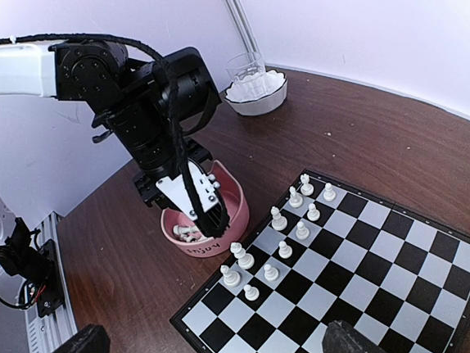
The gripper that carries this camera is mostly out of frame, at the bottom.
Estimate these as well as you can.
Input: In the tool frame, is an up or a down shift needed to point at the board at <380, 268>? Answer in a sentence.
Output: To aim directly at the board at <380, 268>, the end effector must shift, in its own frame, down.
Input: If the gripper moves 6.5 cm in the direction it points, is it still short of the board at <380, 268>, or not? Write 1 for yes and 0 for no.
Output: 1
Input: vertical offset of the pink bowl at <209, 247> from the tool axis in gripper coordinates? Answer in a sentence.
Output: The up/down move of the end effector in its own frame that lines it up with the pink bowl at <209, 247> is 120 mm down.
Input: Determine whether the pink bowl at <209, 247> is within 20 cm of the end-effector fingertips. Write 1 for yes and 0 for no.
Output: 0
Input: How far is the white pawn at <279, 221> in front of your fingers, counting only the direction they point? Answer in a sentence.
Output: In the pointing direction, the distance still to close between the jaws and the white pawn at <279, 221> is 231 mm.
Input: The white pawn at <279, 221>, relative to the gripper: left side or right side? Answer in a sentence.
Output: The lateral correction needed for the white pawn at <279, 221> is to the right.
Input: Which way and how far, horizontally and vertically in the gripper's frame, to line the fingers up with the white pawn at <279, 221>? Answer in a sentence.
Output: Aligning the claw with the white pawn at <279, 221> in gripper coordinates takes 80 mm right and 78 mm down.
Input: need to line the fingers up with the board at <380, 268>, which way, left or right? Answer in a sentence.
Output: Aligning the TCP with the board at <380, 268> requires a shift to the right.
